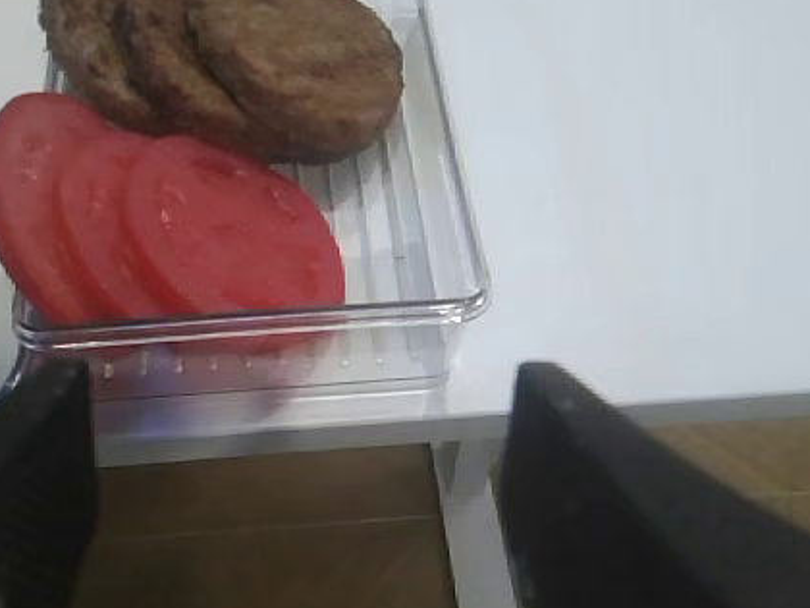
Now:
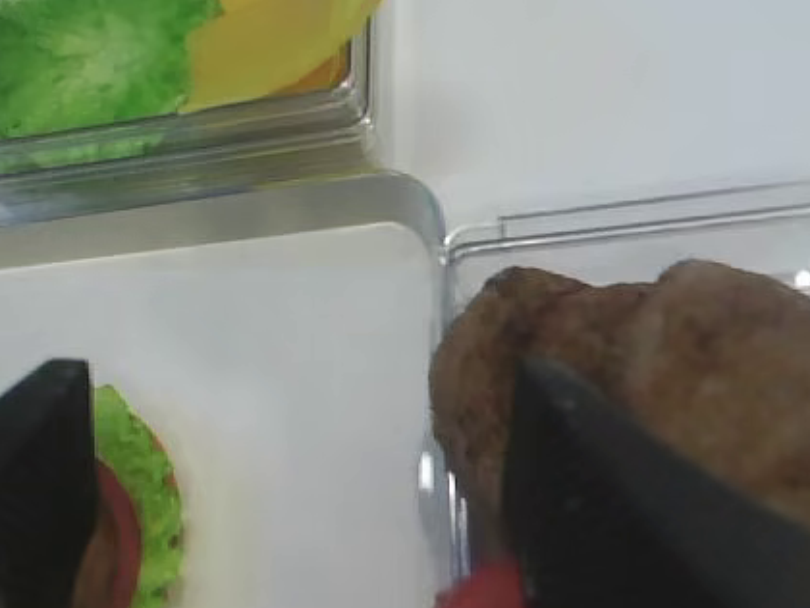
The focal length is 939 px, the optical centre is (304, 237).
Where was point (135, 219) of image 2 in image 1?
out of view
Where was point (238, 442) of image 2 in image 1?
out of view
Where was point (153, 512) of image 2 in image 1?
out of view
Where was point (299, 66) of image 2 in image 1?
out of view
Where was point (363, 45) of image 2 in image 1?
out of view
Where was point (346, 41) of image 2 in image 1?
out of view
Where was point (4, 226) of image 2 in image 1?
out of view
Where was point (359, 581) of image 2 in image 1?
out of view
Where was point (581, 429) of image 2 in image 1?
on the gripper
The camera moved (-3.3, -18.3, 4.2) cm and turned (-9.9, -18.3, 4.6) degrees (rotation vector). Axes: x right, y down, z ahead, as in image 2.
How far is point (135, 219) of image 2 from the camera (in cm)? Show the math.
Same point in image 1: out of view, so can't triangulate
Depth ≈ 39.8 cm
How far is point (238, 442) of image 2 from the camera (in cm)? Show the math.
Same point in image 1: out of view, so can't triangulate
Depth ≈ 35.6 cm
